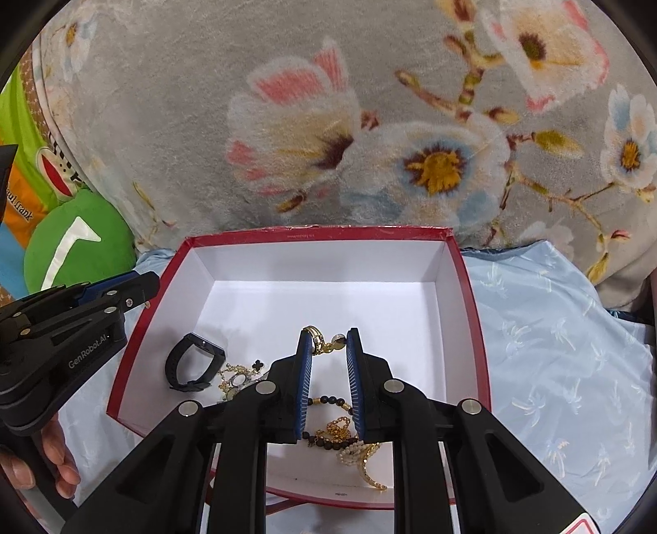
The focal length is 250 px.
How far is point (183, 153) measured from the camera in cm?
28.5

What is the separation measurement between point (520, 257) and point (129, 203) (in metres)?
0.705

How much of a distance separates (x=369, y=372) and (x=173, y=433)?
67 millimetres

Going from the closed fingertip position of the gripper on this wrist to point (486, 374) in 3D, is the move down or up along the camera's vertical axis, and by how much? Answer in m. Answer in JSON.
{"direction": "down", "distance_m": 0.033}

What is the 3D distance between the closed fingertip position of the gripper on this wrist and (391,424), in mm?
68

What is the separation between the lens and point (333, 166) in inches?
11.20

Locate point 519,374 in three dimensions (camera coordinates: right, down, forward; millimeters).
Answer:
(220, 115, 218)

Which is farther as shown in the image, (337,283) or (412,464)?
(337,283)

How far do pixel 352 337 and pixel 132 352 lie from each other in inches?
9.56

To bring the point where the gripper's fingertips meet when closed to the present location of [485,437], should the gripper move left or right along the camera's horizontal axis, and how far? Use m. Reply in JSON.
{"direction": "right", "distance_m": 0.040}

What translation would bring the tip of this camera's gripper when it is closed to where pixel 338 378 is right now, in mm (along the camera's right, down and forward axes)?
(7, 69, 118)

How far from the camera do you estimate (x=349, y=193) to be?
317 mm

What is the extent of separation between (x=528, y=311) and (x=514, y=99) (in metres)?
0.255

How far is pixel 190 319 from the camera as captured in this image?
0.997 ft

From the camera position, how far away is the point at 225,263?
326 millimetres

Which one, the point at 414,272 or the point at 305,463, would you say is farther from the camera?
the point at 414,272

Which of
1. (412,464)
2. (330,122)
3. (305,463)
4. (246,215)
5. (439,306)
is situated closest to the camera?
(412,464)

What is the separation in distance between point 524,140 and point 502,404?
0.960ft

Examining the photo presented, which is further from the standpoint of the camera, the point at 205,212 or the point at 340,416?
the point at 205,212

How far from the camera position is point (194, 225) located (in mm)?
409

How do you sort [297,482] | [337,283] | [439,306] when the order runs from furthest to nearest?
[337,283] → [439,306] → [297,482]

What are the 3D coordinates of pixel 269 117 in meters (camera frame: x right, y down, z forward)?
(-0.067, -0.174, 0.235)

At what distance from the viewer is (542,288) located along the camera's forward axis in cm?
26.3

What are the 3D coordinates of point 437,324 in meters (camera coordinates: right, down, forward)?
(0.122, 0.055, 0.269)

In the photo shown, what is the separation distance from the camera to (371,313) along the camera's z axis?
293 millimetres

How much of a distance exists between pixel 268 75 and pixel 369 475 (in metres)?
0.398

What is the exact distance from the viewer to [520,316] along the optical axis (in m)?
0.255
